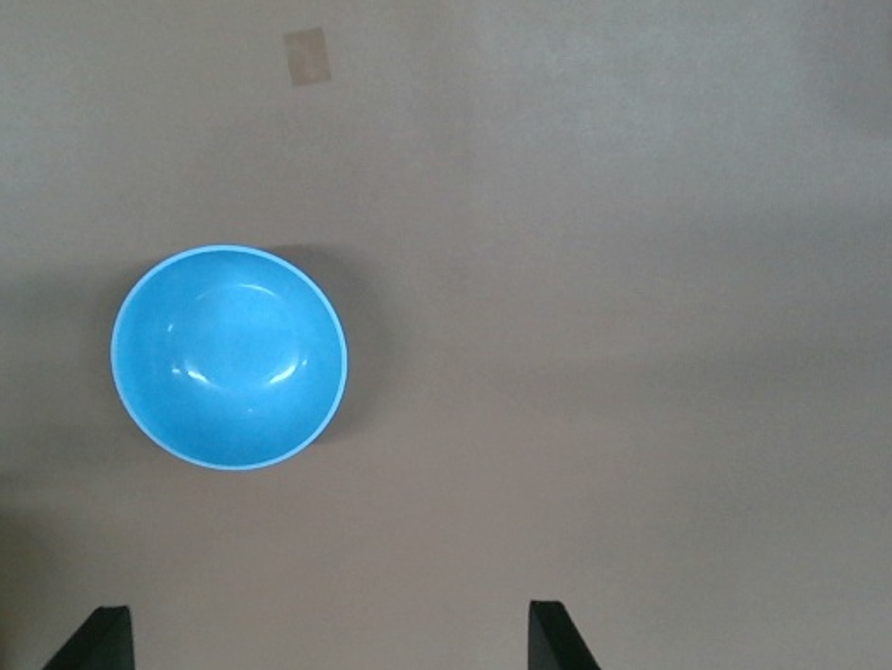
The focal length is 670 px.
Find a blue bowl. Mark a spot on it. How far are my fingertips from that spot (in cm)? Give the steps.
Where the fingertips would meet: at (334, 616), depth ~ 16.4 cm
Blue bowl: at (226, 346), depth ~ 42.6 cm
Forward = object depth - fingertip depth = 42.6 - 16.4 = 26.2 cm
Right of the fingertips ~ -8.5 cm
Down from the fingertips ~ -7.3 cm
Distance = sqrt(forward**2 + right**2 + down**2) = sqrt(26.2**2 + (-8.5)**2 + (-7.3)**2) = 28.5 cm
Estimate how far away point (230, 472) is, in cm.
46.4
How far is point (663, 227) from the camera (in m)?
0.434
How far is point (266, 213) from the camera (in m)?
0.418
